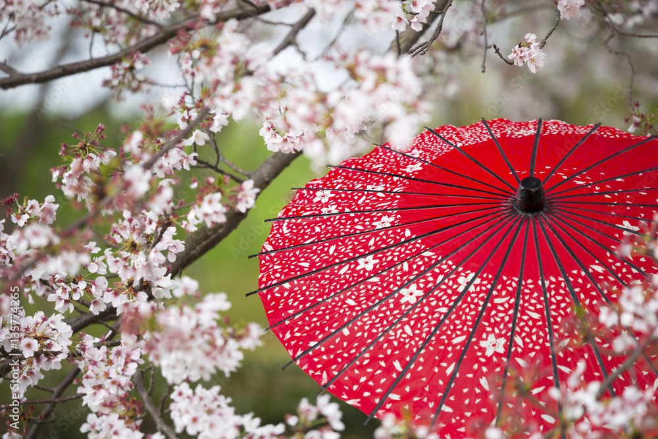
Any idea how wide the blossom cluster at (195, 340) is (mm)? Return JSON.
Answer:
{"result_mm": 140}
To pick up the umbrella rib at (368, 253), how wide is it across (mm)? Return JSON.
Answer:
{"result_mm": 5}
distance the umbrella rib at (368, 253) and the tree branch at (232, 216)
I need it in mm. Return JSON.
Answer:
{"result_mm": 360}
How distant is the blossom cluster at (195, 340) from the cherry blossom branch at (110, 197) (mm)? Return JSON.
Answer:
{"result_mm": 195}
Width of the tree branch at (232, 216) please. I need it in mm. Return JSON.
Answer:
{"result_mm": 33}
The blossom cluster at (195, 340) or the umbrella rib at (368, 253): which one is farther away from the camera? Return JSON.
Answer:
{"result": "umbrella rib"}
